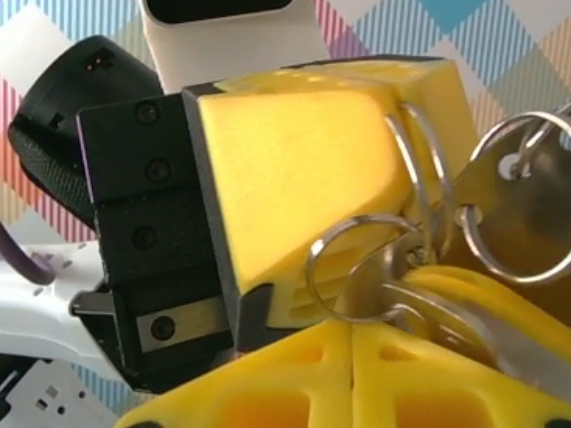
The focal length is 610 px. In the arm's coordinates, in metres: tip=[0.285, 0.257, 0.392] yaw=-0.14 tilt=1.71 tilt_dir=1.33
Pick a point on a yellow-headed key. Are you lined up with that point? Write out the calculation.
Yellow-headed key: at (537, 333)
Where the gripper would land if lowered vertically: (350, 354)
Error right in the image ≈ 0.025 m
Error up in the image ≈ -0.005 m, ignoring height (the point only appears above the landing spot because of the viewpoint)
Image right, in the arm's axes = (cos(yaw), sin(yaw)) = (cos(-0.14), sin(-0.14)) = (0.990, -0.140)
Image up, in the arm's axes = (-sin(yaw), cos(yaw)) = (0.140, 0.990)
Move = error right * image right + error up * image up = 0.025 * (0.990, -0.140) + (-0.005) * (0.140, 0.990) = (0.024, -0.008) m
Goal = tip + move = (0.285, 0.257) + (0.024, -0.008) = (0.309, 0.249) m
Distance to move = sqrt(0.024^2 + (-0.008)^2) = 0.025 m
Lined up (within 0.02 m)? 0.025 >= 0.02, so no
